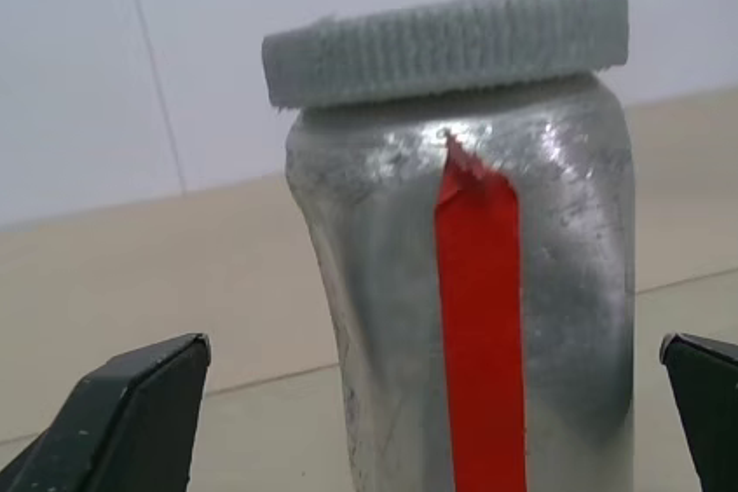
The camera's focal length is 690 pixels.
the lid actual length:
46 mm
